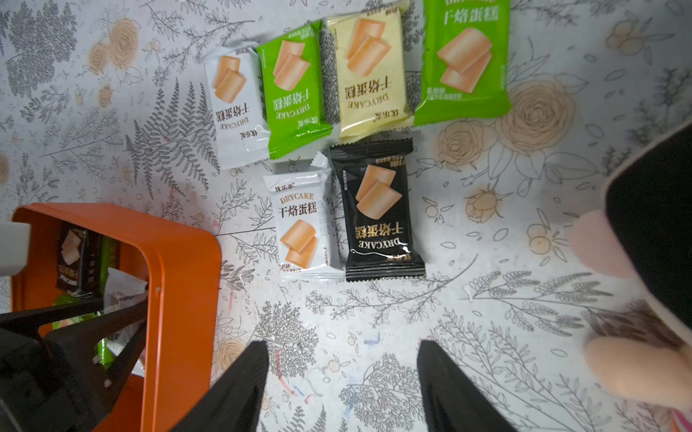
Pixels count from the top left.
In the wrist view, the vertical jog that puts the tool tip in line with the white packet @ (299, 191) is 2.5 cm up.
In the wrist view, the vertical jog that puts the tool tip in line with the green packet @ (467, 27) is 11.5 cm up.
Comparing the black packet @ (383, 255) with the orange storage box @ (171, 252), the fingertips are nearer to the black packet.
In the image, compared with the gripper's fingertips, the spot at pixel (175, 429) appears lower.
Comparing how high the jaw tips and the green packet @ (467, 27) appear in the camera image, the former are lower.
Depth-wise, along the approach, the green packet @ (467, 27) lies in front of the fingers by 10.1 cm.
